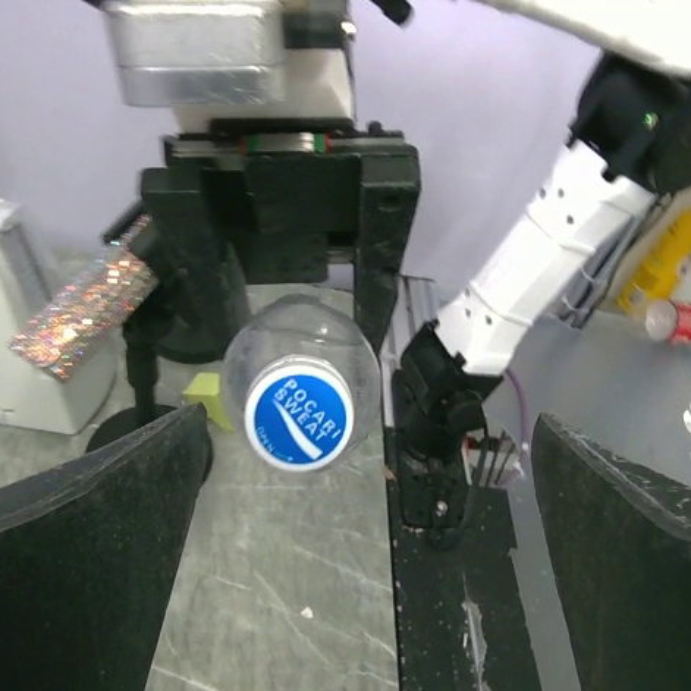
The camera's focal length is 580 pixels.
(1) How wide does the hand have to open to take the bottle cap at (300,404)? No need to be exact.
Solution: 3 cm
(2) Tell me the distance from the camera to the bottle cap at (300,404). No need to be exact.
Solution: 15 cm
